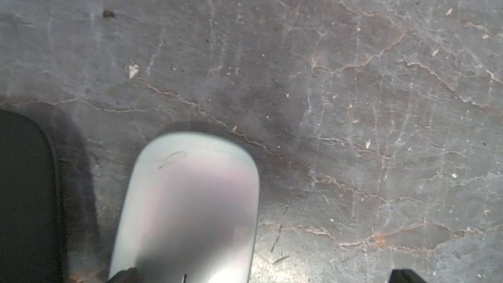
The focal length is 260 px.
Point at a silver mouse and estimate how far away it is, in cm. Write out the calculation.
Position in the image: (187, 222)
Edges: (114, 247), (249, 271)
Size in pixels = sqrt((249 - 114)^2 + (271 - 247)^2) = 137 px
Real size: about 5.6 cm
Distance = focal length * real size / size in pixels = 260 * 5.6 / 137 = 10.6 cm
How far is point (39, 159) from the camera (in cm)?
9.3
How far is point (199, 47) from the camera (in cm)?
12.1
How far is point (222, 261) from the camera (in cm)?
11.1
